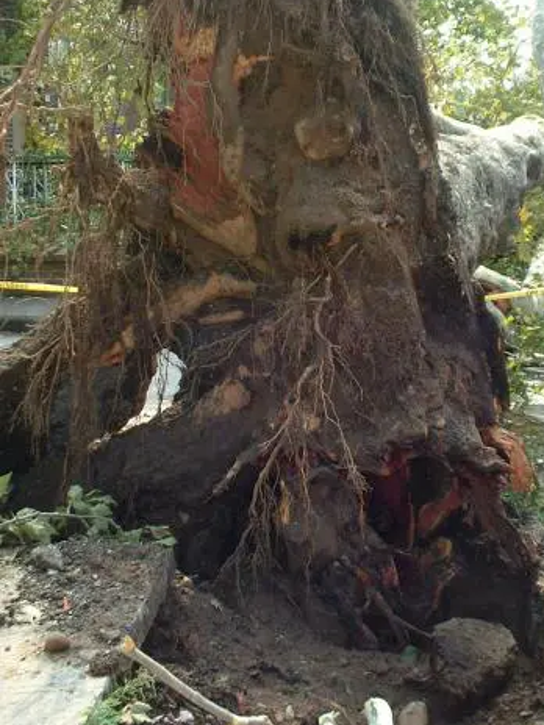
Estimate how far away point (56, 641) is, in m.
3.121
